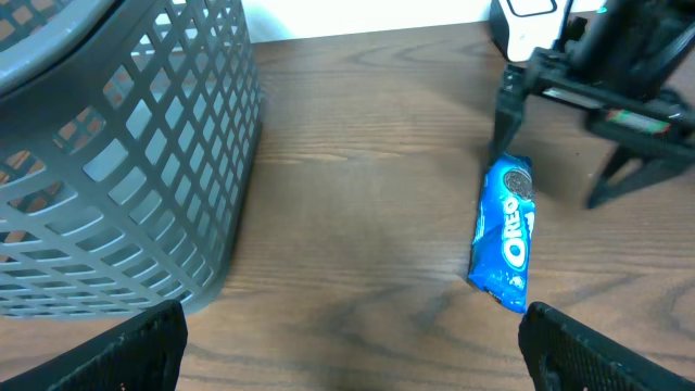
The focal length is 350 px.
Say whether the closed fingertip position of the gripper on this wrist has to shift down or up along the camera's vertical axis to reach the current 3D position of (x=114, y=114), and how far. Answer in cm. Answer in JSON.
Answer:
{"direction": "up", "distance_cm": 7.8}

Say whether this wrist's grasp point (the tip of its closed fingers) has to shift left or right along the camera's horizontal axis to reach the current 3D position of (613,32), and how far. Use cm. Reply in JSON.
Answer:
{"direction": "right", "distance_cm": 15.6}

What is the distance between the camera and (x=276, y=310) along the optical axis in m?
0.350

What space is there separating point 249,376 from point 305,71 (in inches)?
19.11

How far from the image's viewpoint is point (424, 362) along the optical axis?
1.009 feet

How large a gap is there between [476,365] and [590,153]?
0.303 metres

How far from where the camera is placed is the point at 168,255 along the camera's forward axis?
269 mm

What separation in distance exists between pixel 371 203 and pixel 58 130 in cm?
30.6

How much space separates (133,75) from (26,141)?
6.9 centimetres

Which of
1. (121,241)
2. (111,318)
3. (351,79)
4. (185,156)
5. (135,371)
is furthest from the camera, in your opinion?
(351,79)

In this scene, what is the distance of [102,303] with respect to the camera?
30.8 cm

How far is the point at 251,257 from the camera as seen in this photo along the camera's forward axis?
39.0 cm

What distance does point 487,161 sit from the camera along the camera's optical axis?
442 mm

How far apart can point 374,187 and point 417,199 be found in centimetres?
5.5

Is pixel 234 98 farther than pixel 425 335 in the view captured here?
Yes

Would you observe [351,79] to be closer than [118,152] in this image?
No

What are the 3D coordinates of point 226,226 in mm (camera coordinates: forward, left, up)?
(368, 129, -32)

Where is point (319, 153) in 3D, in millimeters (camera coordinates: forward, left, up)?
(482, 42, 57)

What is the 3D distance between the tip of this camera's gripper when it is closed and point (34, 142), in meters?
0.163

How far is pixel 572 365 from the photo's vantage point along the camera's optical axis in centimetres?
7.5

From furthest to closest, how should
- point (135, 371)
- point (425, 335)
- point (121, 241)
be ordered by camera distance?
1. point (425, 335)
2. point (121, 241)
3. point (135, 371)

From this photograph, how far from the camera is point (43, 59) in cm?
13.2

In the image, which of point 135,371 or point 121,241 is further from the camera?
point 121,241

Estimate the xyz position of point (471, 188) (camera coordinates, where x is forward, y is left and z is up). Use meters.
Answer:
(0.418, -0.144, 0.009)

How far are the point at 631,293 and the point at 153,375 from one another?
0.394 meters

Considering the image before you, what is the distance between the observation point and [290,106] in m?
0.555

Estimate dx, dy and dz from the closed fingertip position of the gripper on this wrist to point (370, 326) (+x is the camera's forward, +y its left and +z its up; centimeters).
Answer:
(23.6, -2.0, -8.9)
